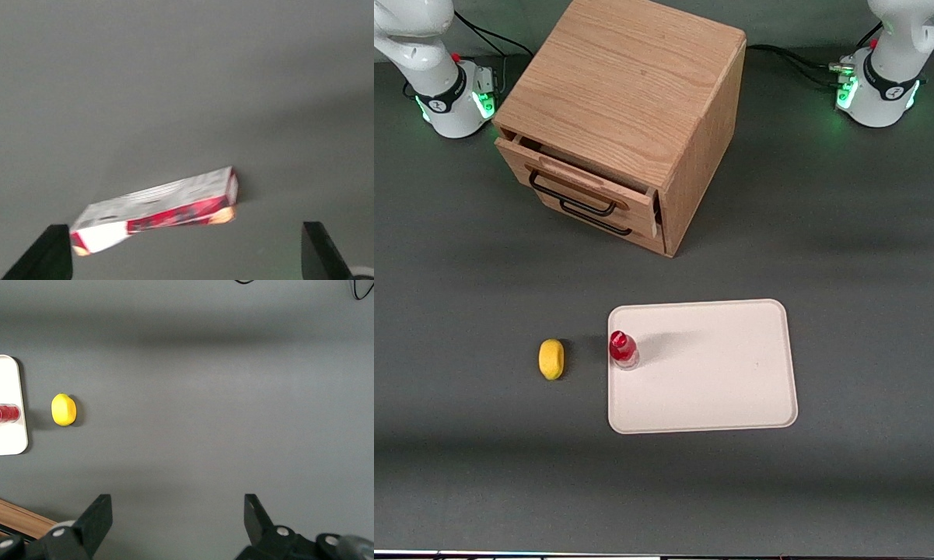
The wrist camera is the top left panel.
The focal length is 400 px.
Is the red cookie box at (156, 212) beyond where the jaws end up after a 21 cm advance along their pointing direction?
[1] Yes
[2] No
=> [1]
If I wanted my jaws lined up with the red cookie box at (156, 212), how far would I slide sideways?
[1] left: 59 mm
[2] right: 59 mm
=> [1]
